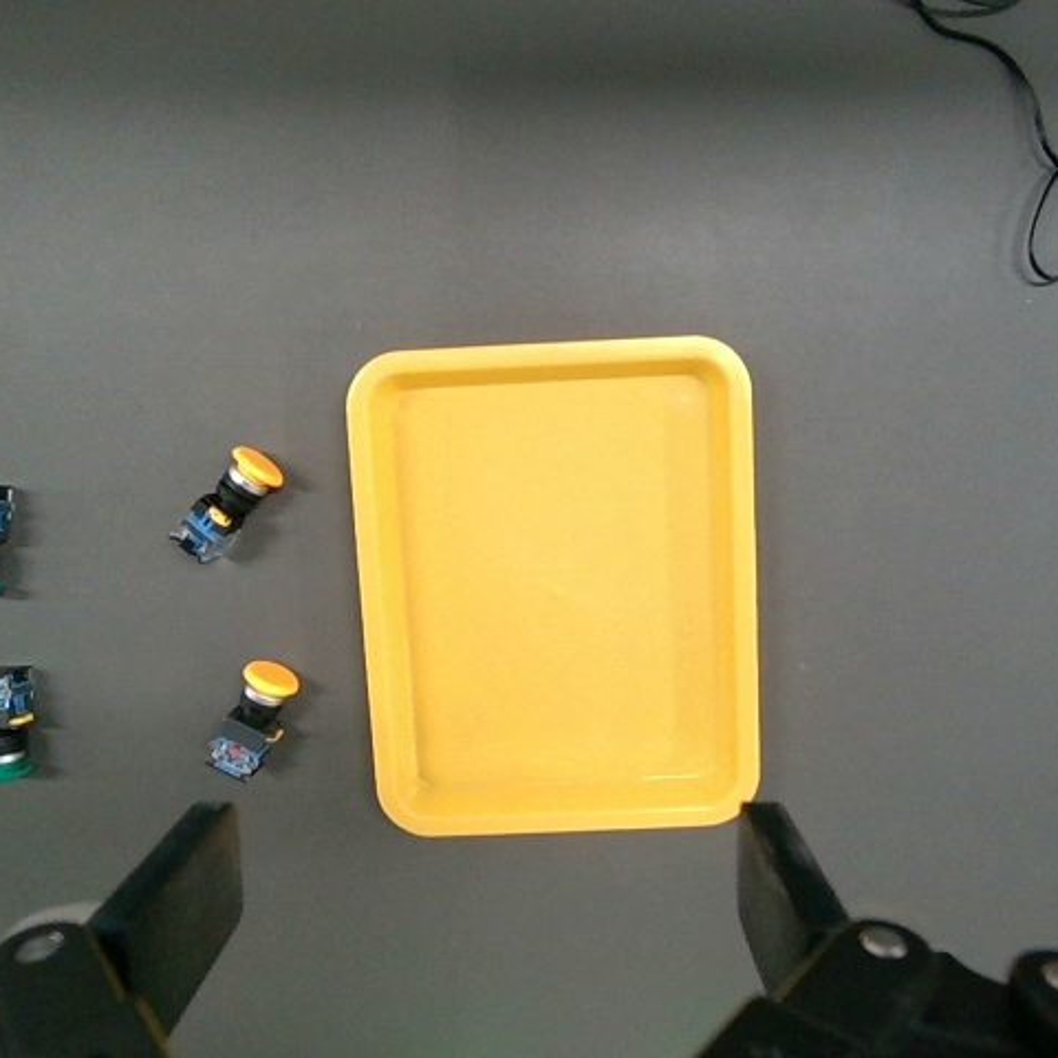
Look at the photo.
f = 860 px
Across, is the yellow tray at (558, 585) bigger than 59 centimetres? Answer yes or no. no
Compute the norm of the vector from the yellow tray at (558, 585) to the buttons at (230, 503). 23.0 centimetres
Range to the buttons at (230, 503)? 57.2 centimetres
